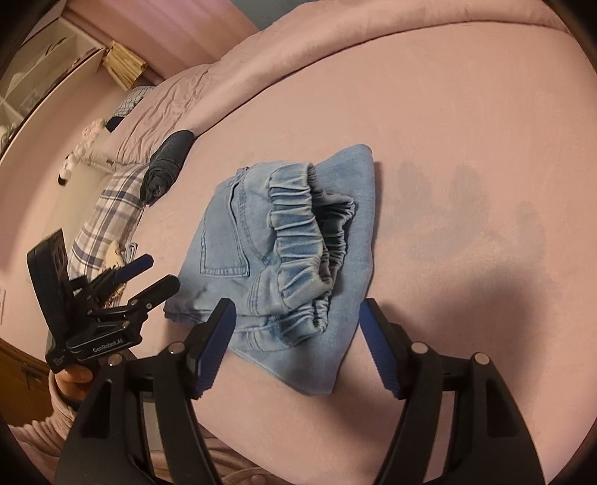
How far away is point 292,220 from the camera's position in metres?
0.134

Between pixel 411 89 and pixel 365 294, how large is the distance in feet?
0.787

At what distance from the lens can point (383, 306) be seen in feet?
0.441

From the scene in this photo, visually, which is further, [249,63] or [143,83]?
[143,83]

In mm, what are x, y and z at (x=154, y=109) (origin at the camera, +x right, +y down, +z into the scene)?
(-715, -663, 818)

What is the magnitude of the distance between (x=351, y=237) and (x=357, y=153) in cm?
6.8

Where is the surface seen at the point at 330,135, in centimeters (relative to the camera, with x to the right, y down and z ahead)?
(3.5, -12.6, 24.6)

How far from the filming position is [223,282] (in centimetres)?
19.9

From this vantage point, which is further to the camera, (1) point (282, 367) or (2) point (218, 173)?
(2) point (218, 173)

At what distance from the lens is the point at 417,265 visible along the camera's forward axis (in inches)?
5.20

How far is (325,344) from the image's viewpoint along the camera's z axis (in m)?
0.131

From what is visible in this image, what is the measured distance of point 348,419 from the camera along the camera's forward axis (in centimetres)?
11.4

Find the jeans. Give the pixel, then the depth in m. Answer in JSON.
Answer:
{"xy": [284, 254], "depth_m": 0.138}

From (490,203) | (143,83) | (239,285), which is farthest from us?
(143,83)

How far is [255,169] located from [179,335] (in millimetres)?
234

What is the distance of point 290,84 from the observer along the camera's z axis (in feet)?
1.348

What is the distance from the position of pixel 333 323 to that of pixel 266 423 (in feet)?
0.346

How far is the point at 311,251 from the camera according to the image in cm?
13.2
